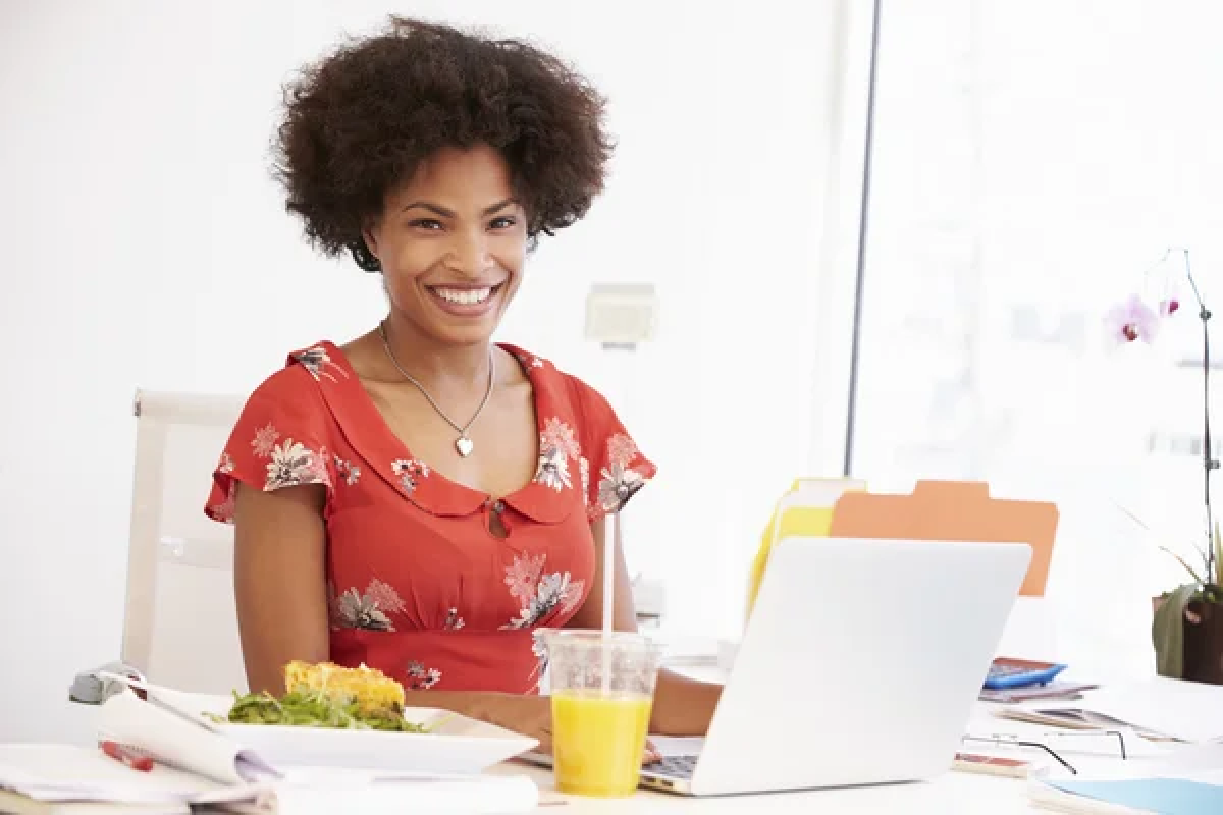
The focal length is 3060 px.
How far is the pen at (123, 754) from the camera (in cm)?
212.0
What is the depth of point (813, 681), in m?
2.268
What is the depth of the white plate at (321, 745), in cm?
210.7
